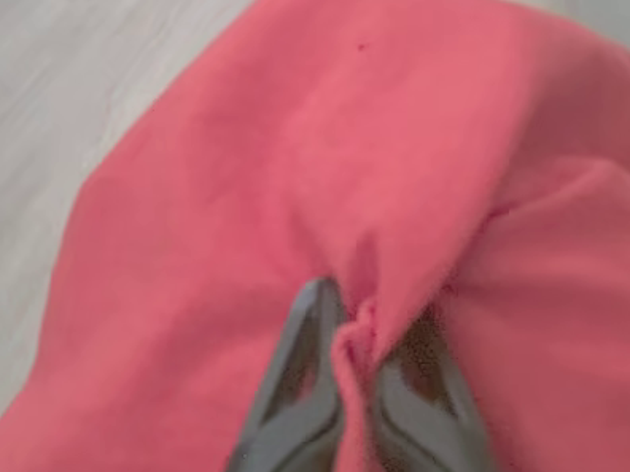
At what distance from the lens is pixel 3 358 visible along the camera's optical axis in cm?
84.8

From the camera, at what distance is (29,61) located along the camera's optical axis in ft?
4.603

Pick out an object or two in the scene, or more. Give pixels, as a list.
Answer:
- fabric (611, 297)

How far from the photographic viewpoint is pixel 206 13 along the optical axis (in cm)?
143.9

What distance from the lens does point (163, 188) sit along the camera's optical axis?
123 mm

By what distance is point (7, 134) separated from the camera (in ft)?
3.965

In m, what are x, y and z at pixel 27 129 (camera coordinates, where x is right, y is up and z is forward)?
(-0.438, 0.163, 1.213)

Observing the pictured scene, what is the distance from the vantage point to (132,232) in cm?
12.3

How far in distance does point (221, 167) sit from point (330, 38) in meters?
0.027

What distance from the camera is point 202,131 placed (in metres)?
0.124

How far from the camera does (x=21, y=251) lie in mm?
982

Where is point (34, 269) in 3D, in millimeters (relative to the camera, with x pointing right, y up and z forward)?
(-334, -40, 948)
